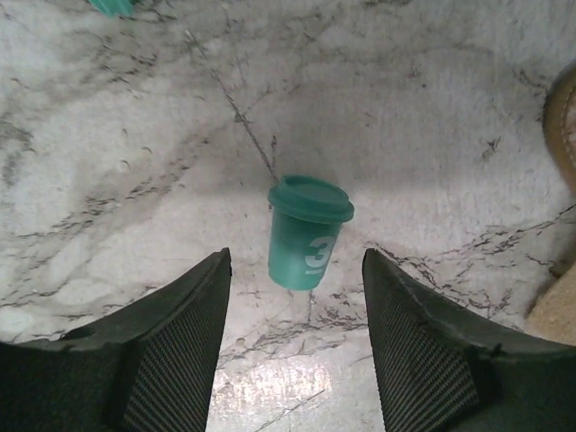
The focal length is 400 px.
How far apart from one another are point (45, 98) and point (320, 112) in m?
0.123

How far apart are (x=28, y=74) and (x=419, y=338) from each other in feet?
0.635

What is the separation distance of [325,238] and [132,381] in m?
0.104

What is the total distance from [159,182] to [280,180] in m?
0.059

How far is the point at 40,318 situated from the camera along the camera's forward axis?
19.8 cm

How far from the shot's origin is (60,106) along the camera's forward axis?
180 mm

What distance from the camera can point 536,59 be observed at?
0.566ft

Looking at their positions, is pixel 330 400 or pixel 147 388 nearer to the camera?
pixel 147 388

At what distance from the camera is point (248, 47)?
174 millimetres

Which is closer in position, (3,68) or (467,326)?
(467,326)

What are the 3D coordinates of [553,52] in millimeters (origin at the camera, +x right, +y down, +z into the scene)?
(120, -74, 172)

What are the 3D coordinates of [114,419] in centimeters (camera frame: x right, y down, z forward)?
(-2.7, 3.2, 6.3)

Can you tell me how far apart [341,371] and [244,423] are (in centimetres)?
5.8

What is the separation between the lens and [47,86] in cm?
17.8

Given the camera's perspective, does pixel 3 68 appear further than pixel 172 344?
Yes

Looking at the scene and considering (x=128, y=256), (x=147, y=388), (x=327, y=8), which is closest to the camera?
(x=147, y=388)

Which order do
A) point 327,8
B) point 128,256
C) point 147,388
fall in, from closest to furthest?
1. point 147,388
2. point 327,8
3. point 128,256

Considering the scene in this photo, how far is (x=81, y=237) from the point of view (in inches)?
7.50

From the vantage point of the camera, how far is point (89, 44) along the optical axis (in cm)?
17.5

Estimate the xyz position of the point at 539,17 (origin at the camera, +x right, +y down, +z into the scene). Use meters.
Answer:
(0.112, -0.088, 0.169)

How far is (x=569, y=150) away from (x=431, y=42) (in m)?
0.080

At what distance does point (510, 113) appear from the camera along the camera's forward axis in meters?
0.177

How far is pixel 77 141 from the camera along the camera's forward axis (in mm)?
183
